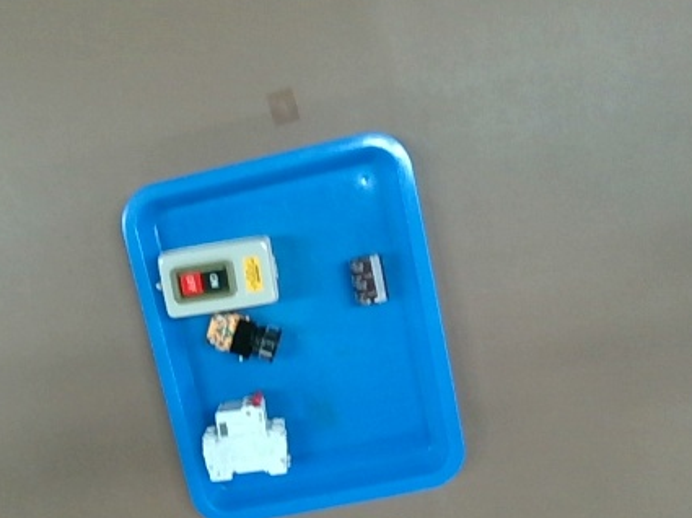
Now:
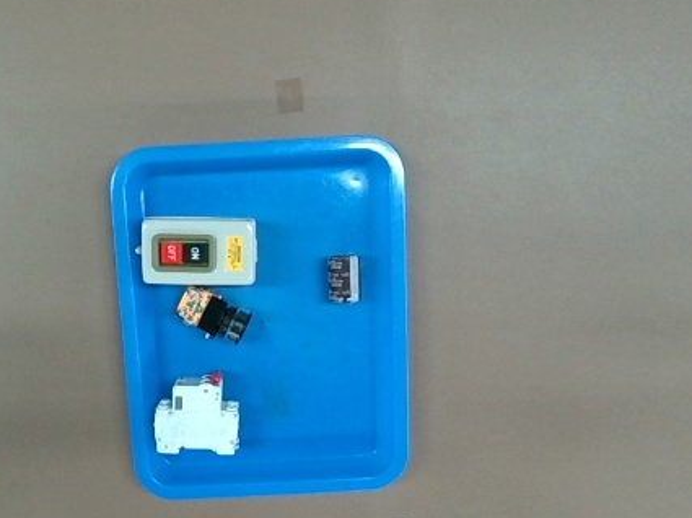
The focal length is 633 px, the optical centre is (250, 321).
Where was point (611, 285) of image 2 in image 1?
[652, 239]
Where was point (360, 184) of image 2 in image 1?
[370, 182]
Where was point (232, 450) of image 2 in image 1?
[284, 468]
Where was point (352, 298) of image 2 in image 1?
[379, 298]
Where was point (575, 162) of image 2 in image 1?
[591, 118]
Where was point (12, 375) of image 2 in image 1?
[61, 425]
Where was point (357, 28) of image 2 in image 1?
[340, 27]
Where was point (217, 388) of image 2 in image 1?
[259, 409]
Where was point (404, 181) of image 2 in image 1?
[413, 171]
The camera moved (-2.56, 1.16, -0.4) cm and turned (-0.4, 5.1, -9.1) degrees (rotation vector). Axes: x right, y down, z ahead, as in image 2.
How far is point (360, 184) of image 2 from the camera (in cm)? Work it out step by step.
In image 1: (370, 182)
Lens distortion: small
Corrected for the turn = (370, 182) rotated by (0.4, -5.1, 9.1) degrees = (333, 195)
Parallax in x = 333 - 360 = -27 px
Pixels from centre = 333 - 250 = 83 px
Depth = (focal length * move right - pixels from centre * move ahead) / parallax = (633 * (-2.56) - 83 * (-0.4)) / (-27) = (-1620.48 - (-33.2)) / (-27) = -1587.28 / (-27) = 58.8 cm
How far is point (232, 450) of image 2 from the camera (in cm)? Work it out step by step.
In image 1: (284, 468)
Lens distortion: small
Corrected for the turn = (284, 468) rotated by (0.4, -5.1, 9.1) degrees = (205, 463)
Parallax in x = 205 - 232 = -27 px
Pixels from centre = 205 - 250 = -45 px
Depth = (focal length * move right - pixels from centre * move ahead) / parallax = (633 * (-2.56) - (-45) * (-0.4)) / (-27) = (-1620.48 - 18) / (-27) = -1638.48 / (-27) = 60.7 cm
